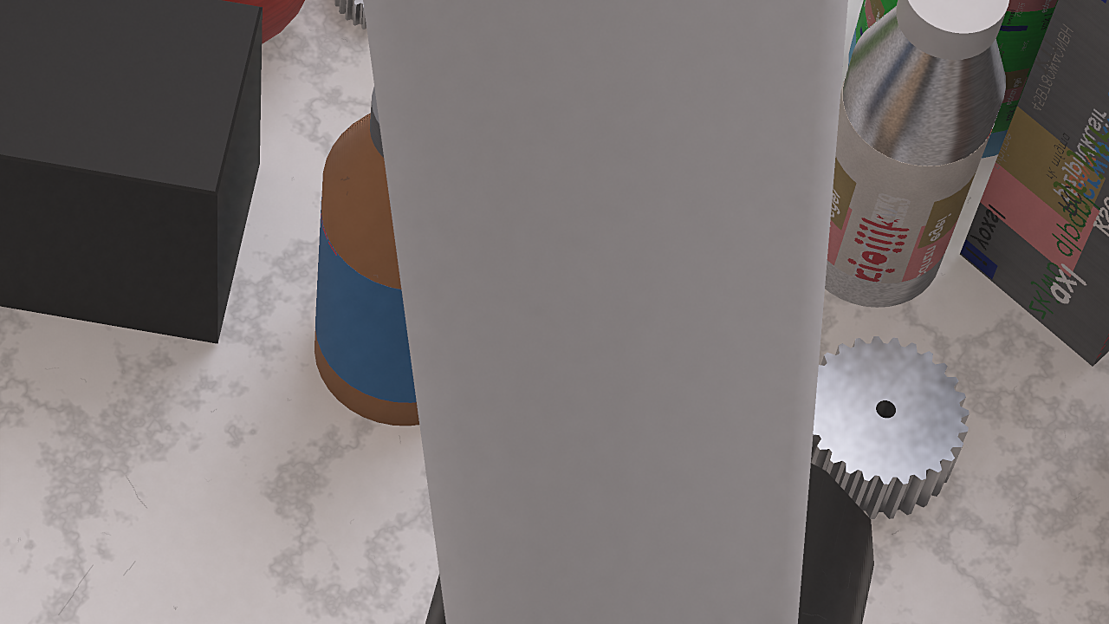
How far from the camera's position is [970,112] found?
90.7 centimetres

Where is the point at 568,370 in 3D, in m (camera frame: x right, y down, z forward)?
(0.003, 0.011, 0.578)

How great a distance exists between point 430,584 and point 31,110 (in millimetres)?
181

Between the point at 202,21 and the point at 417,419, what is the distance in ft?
0.449

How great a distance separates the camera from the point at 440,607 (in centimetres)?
79.6

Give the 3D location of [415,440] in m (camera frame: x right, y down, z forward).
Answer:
(-0.042, 0.039, 0.954)

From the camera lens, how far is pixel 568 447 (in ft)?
1.978

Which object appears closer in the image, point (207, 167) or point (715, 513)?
point (715, 513)

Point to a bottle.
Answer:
(911, 144)

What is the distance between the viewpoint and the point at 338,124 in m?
1.009

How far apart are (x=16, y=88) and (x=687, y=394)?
36.9 centimetres

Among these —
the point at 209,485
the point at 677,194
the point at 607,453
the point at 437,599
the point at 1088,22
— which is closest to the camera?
the point at 677,194

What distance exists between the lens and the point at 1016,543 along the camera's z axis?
95.5cm

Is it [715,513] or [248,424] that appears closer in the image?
[715,513]

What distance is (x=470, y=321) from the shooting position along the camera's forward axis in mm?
579

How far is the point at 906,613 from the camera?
940 millimetres

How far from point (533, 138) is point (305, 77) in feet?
1.669

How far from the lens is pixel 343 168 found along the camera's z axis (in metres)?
0.876
